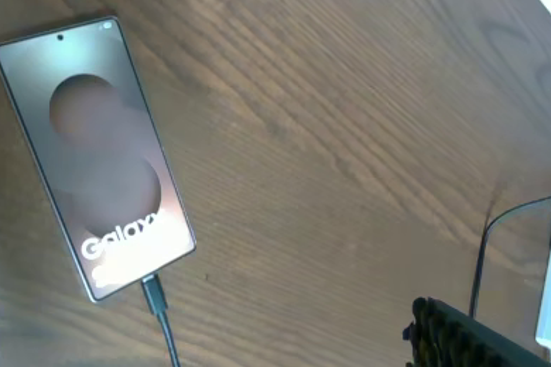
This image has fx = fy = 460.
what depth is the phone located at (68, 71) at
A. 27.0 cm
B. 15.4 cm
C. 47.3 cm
A

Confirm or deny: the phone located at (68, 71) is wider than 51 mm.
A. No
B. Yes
B

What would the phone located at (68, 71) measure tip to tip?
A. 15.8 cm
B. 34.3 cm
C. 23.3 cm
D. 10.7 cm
A

